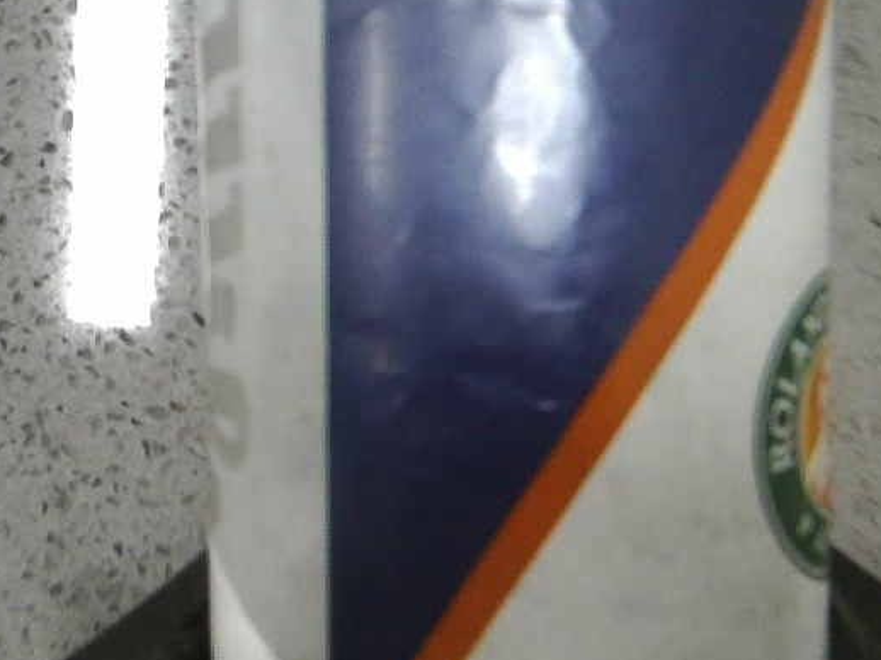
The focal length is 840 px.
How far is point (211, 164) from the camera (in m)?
0.070
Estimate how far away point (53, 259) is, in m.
0.138
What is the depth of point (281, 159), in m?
0.063
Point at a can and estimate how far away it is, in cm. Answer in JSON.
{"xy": [517, 184], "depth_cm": 6.1}
